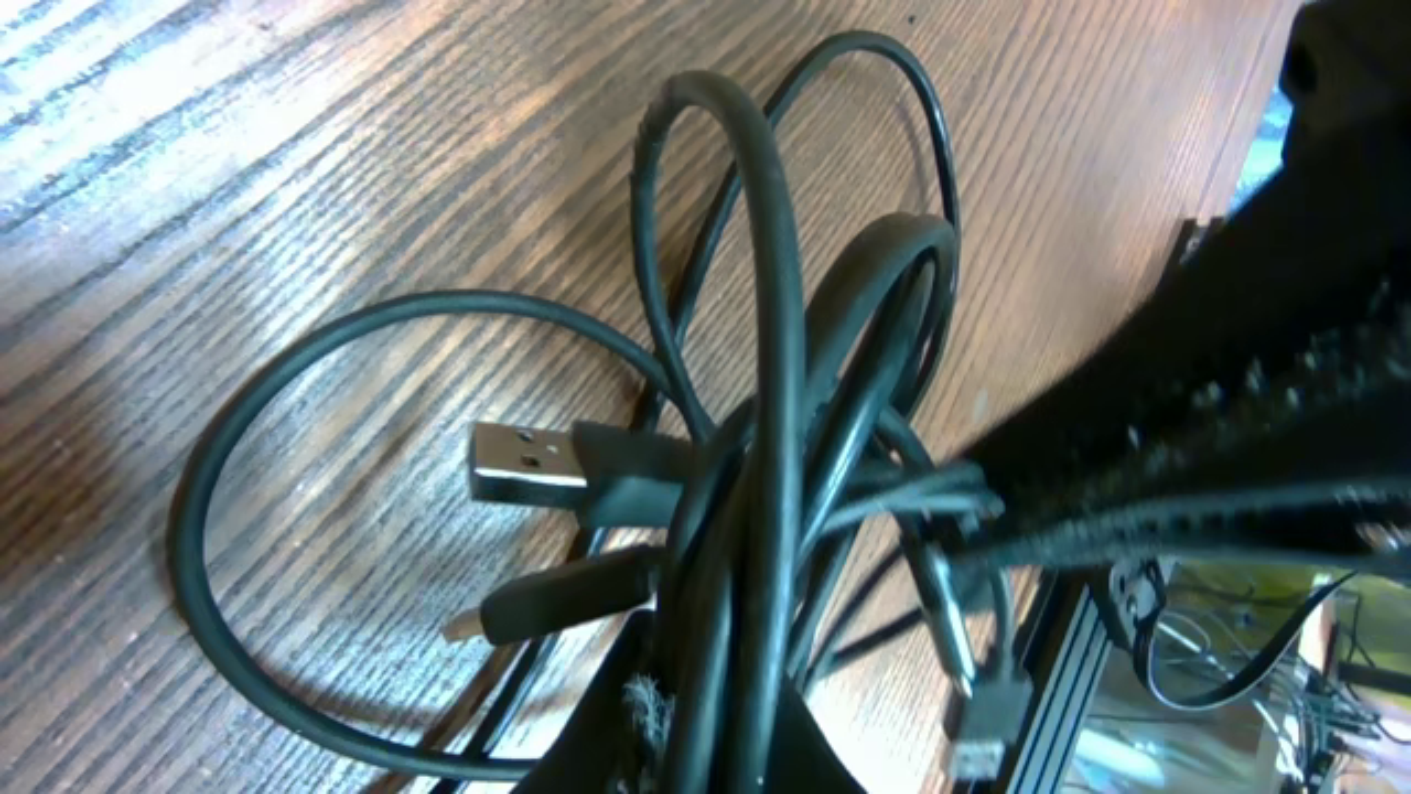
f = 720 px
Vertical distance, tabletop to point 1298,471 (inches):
5
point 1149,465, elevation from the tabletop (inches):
4
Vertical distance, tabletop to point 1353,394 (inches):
5
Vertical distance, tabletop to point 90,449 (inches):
0
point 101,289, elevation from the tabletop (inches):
0
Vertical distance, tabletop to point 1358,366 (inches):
5
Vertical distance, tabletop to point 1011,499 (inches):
3
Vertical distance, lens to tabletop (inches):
5
